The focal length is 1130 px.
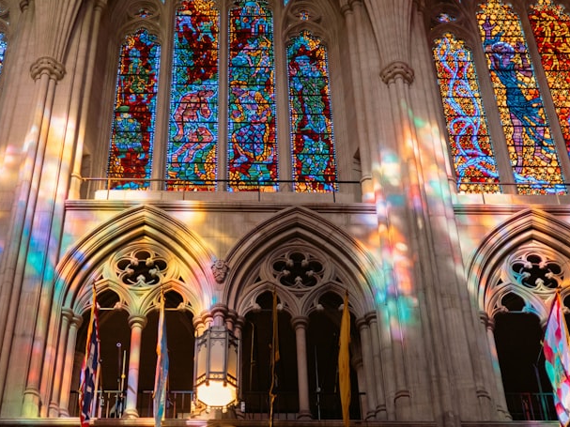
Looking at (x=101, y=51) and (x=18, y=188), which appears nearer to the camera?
(x=18, y=188)

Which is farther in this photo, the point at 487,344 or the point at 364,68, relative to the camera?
the point at 364,68

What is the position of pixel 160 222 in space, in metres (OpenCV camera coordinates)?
(-1.69, 0.13, 15.32)

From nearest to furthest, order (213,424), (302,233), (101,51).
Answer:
(213,424)
(302,233)
(101,51)

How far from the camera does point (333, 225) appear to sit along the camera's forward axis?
15432mm

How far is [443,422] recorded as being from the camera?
12999 millimetres

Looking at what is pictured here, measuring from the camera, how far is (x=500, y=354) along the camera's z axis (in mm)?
17544

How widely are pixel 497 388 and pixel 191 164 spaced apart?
6.02 meters

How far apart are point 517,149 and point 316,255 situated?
429cm

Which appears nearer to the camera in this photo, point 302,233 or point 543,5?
point 302,233

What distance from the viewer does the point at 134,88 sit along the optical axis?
1833 centimetres

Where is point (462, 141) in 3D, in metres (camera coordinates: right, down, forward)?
(2.77, -1.13, 17.74)

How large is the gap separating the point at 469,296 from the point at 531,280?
1.26m

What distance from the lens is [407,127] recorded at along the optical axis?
634 inches

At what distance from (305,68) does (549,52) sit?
416 centimetres

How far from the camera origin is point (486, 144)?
699 inches

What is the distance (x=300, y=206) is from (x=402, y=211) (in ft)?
4.58

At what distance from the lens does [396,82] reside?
16.7m

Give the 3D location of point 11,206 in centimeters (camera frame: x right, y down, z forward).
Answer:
(-365, -9, 1509)

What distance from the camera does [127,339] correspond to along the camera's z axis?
16.9 m

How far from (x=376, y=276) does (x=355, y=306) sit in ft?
1.59

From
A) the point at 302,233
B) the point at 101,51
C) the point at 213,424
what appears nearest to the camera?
the point at 213,424

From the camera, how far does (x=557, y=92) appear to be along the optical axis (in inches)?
731
